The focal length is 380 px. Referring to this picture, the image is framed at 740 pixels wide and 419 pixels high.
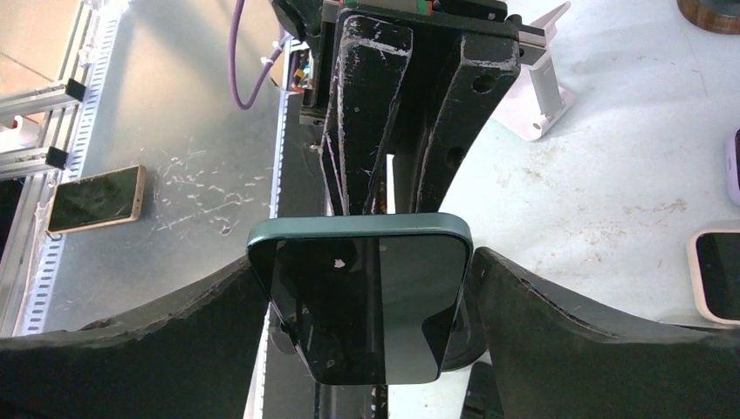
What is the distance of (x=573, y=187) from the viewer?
360 mm

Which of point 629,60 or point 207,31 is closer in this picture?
point 629,60

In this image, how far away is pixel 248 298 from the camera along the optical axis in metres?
0.120

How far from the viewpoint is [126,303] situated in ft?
1.543

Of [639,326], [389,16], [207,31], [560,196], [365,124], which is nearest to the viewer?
[639,326]

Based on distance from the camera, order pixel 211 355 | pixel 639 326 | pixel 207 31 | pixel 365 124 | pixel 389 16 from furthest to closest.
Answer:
pixel 207 31 → pixel 365 124 → pixel 389 16 → pixel 211 355 → pixel 639 326

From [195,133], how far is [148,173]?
8.9 centimetres

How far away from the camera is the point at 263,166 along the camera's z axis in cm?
47.0

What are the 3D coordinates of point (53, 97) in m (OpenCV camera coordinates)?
(-0.526, -0.185, 0.611)

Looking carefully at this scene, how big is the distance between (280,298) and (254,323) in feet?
0.038

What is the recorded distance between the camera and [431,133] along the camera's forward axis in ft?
0.469

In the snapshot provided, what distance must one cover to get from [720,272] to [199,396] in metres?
0.382

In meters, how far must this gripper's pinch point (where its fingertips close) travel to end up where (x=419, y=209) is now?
0.029

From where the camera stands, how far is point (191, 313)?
84mm

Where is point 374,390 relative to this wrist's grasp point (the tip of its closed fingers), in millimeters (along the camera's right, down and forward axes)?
(2, 155, 210)

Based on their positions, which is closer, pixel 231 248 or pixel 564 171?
pixel 564 171

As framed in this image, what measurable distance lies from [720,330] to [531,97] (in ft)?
0.827

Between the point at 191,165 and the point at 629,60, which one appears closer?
the point at 629,60

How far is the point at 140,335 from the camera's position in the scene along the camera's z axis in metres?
0.066

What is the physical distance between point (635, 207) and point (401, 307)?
309 millimetres

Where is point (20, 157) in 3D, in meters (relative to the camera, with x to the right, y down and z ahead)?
(-0.563, -0.084, 0.593)

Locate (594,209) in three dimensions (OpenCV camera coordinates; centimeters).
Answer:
(20.7, -0.1, 34.8)

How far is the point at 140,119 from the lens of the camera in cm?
56.4

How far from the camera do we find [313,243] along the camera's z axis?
0.112m

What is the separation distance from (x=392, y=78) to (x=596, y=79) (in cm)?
35.4

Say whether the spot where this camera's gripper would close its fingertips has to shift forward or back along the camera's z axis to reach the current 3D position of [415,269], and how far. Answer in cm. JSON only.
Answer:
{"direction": "back", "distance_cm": 2.8}

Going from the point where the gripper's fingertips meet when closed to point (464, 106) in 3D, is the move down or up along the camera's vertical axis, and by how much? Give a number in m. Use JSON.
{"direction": "up", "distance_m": 0.054}
